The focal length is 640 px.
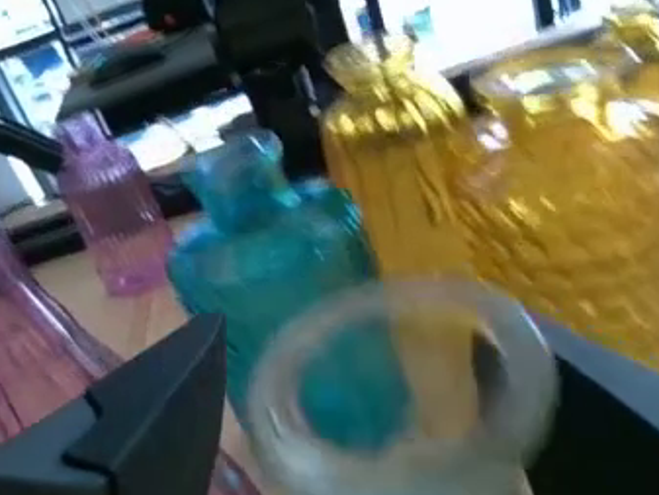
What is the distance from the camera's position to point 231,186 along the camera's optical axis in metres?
0.17

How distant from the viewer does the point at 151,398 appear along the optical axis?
71 mm

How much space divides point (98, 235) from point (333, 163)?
0.886ft

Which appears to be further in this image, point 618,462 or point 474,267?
point 474,267

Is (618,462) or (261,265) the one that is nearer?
(618,462)

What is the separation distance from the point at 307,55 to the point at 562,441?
0.48 metres

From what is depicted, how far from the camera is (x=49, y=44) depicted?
308.8 cm

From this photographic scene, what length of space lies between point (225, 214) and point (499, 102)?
8.3cm

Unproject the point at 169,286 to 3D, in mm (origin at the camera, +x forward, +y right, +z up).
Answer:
(460, -118, -28)

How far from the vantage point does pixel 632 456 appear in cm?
7.0

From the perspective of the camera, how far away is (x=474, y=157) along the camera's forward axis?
19.0 cm

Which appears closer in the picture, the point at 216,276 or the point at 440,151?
the point at 216,276

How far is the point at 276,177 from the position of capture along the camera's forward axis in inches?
7.14

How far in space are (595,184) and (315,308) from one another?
0.273 feet

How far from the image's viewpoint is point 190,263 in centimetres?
17.8

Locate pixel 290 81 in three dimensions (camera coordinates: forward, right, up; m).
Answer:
(0.542, -0.034, 0.143)

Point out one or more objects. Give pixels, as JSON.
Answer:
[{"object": "clear vase", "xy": [403, 388]}]

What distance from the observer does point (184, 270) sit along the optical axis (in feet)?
0.58
